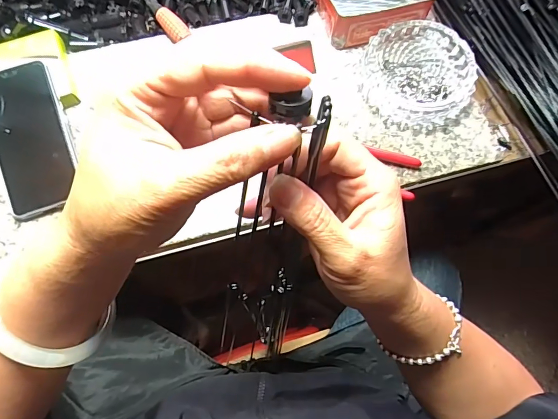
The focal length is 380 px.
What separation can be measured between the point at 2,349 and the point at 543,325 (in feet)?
4.042

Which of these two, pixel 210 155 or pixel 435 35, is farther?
pixel 435 35

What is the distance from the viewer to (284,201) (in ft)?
0.607

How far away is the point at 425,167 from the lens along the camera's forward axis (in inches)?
16.12

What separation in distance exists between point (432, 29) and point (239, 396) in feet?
1.492

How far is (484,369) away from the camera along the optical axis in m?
0.262

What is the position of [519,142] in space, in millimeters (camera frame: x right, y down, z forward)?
(277, -77, 440)

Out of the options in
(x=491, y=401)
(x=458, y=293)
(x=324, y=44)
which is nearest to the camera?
(x=491, y=401)

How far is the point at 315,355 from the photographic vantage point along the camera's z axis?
1.592 ft

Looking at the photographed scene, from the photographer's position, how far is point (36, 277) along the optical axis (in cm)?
17.7

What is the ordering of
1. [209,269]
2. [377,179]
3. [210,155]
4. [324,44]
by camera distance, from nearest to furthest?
[210,155] < [377,179] < [324,44] < [209,269]

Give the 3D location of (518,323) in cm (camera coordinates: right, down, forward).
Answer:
(69.0, 32.9, 109.9)

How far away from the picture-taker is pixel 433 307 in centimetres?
23.9

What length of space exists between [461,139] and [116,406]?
50.0 cm

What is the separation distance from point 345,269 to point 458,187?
3.199 feet

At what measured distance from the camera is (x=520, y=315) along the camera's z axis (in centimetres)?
108.6

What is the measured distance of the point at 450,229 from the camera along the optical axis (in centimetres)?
113.3

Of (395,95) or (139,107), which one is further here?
(395,95)

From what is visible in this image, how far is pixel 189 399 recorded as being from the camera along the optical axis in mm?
346

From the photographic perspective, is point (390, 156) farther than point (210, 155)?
Yes

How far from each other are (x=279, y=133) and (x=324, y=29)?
1.224 feet

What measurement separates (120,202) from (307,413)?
32.1 cm

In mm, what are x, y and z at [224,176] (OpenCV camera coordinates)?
(-21, -13, 151)
